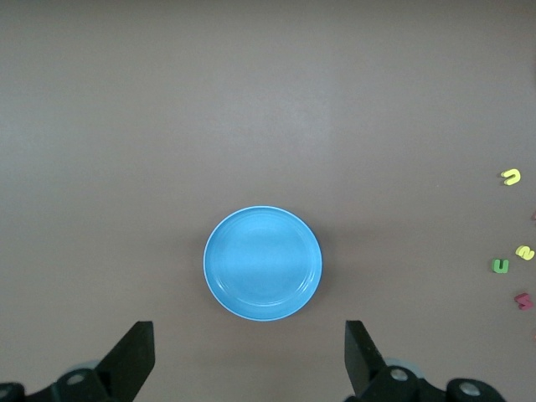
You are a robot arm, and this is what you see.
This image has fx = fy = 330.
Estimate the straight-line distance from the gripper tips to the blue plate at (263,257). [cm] 39.4
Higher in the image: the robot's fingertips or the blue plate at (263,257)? the blue plate at (263,257)
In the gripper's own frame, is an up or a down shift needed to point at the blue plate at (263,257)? down
